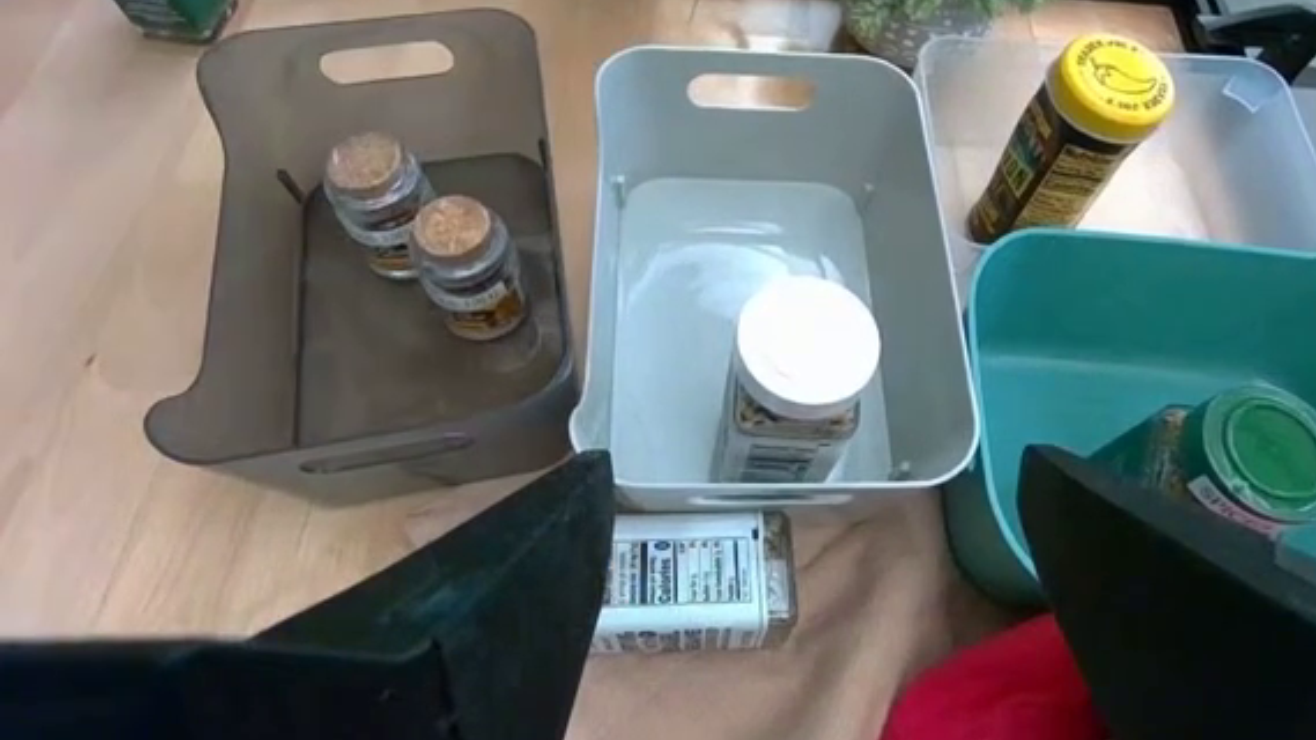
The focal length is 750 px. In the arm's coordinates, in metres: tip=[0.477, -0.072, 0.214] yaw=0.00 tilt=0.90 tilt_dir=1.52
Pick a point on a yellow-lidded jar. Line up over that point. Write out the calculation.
Yellow-lidded jar: at (1097, 109)
Spot straight below the gripper: (725, 688)
Offset right in the picture ≈ 0.136 m
Offset up in the picture ≈ 0.197 m
Picture right, in the arm's axes = (cos(yaw), sin(yaw)) = (cos(0.00), sin(0.00)) = (1.000, 0.000)
Picture up, in the arm's axes = (-sin(yaw), cos(yaw)) = (0.000, 1.000)
Move = offset right * picture right + offset up * picture up = 0.136 * (1.000, 0.000) + 0.197 * (0.000, 1.000) = (0.136, 0.197) m
Target = tip + move = (0.477, -0.072) + (0.136, 0.197) = (0.613, 0.125) m
Distance to move = sqrt(0.136^2 + 0.197^2) = 0.239 m
Lined up already (within 0.02 m)? 0.239 >= 0.02, so no
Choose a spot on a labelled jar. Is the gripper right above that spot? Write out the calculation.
Labelled jar: at (378, 188)
Spot straight below the gripper: (725, 688)
Offset right in the picture ≈ -0.150 m
Offset up in the picture ≈ 0.178 m
Picture right, in the arm's axes = (cos(yaw), sin(yaw)) = (cos(0.00), sin(0.00)) = (1.000, 0.000)
Picture up, in the arm's axes = (-sin(yaw), cos(yaw)) = (0.000, 1.000)
Move = offset right * picture right + offset up * picture up = -0.150 * (1.000, 0.000) + 0.178 * (0.000, 1.000) = (-0.150, 0.178) m
Target = tip + move = (0.477, -0.072) + (-0.150, 0.178) = (0.327, 0.106) m
Distance to move = sqrt((-0.150)^2 + 0.178^2) = 0.233 m
Lined up (within 0.02 m)? 0.233 >= 0.02, so no
